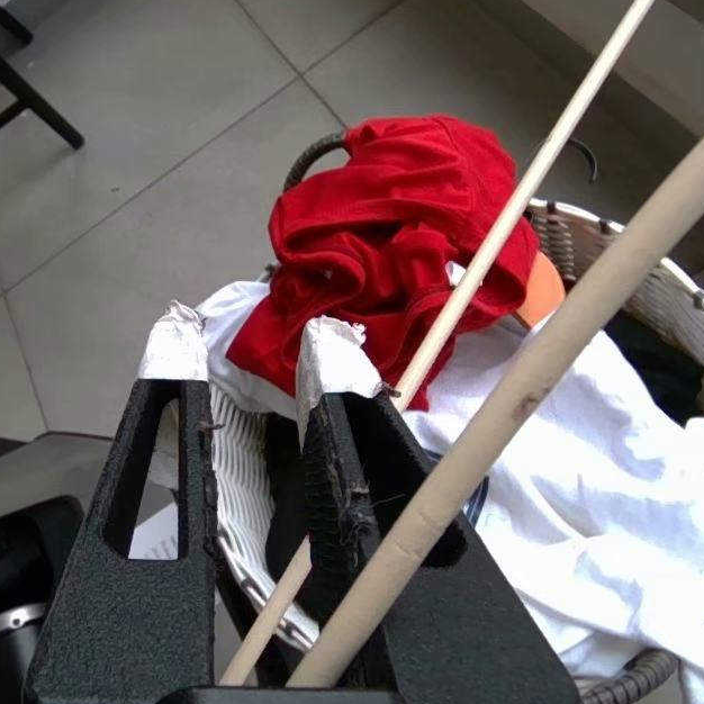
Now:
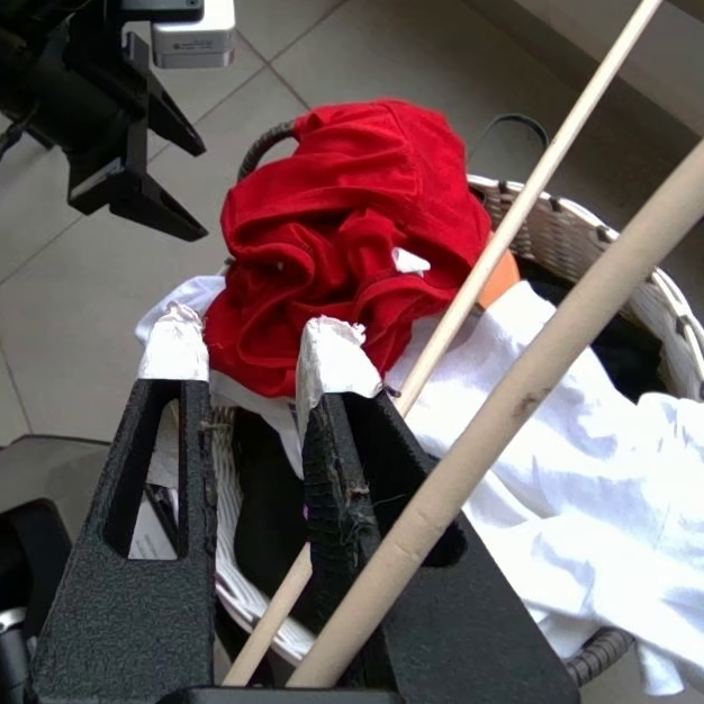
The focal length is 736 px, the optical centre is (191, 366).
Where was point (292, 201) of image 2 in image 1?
[345, 211]
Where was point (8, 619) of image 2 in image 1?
[24, 614]
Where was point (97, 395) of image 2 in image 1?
[113, 395]
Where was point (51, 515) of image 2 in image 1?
[74, 512]
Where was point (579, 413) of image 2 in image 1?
[626, 434]
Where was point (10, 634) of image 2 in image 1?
[26, 630]
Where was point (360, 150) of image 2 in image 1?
[414, 163]
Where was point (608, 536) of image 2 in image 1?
[654, 558]
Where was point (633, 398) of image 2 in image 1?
[681, 422]
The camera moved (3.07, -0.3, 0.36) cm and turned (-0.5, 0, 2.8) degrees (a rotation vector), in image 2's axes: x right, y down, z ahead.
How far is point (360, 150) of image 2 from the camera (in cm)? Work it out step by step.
Same point in image 1: (414, 163)
Lens distortion: small
Corrected for the turn = (414, 163) rotated by (0.5, 0, -2.8) degrees = (404, 145)
Disparity in x = 404 − 360 = 44 px
Pixels from centre = 404 − 191 = 213 px
Depth = (focal length × move right − pixels from centre × move ahead) ÷ disparity = (736 × 3.07 − 213 × 0.36) ÷ 44 = (2259.52 − 76.68) ÷ 44 = 2182.84 ÷ 44 = 49.6 cm
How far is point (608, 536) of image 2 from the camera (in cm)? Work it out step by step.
Same point in image 1: (654, 558)
Lens distortion: small
Corrected for the turn = (654, 558) rotated by (0.5, 0, -2.8) degrees = (662, 528)
Disparity in x = 662 − 608 = 54 px
Pixels from centre = 662 − 191 = 471 px
Depth = (focal length × move right − pixels from centre × move ahead) ÷ disparity = (736 × 3.07 − 471 × 0.36) ÷ 54 = (2259.52 − 169.56) ÷ 54 = 2089.96 ÷ 54 = 38.7 cm
